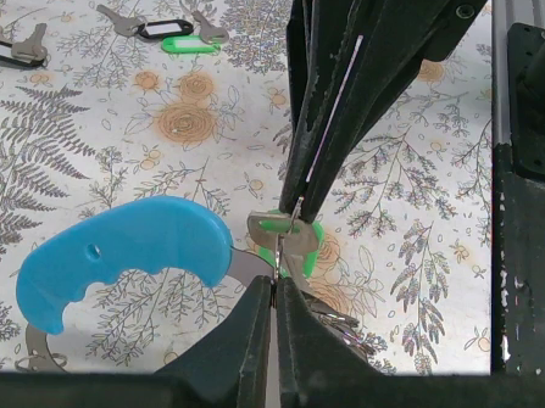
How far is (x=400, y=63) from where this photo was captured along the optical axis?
12.5cm

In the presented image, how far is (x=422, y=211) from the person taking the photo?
12.99 inches

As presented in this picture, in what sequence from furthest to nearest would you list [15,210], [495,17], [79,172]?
[495,17] → [79,172] → [15,210]

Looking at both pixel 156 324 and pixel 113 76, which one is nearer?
pixel 156 324

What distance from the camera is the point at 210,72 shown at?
1.292 feet

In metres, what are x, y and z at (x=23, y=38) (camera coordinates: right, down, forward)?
(-0.204, -0.136, 0.396)

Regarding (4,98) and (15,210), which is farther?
(4,98)

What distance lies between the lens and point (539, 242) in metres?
0.320

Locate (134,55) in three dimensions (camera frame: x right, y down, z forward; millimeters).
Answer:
(-113, -122, 397)

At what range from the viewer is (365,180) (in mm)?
342

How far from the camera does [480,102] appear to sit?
406 mm

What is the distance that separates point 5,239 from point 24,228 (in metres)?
0.012

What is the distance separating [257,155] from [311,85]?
8.49 inches

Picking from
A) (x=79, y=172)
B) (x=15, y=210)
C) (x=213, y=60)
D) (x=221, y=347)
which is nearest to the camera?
(x=221, y=347)

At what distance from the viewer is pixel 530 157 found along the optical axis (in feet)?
1.180

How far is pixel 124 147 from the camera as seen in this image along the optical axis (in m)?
0.338

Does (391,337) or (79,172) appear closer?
(391,337)

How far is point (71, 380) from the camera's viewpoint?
34 mm

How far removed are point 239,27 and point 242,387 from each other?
0.412 metres

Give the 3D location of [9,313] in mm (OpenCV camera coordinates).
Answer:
(-146, 61, 261)

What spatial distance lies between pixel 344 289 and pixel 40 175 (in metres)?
0.212

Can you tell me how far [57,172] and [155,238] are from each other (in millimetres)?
190

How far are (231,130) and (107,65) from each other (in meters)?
0.120
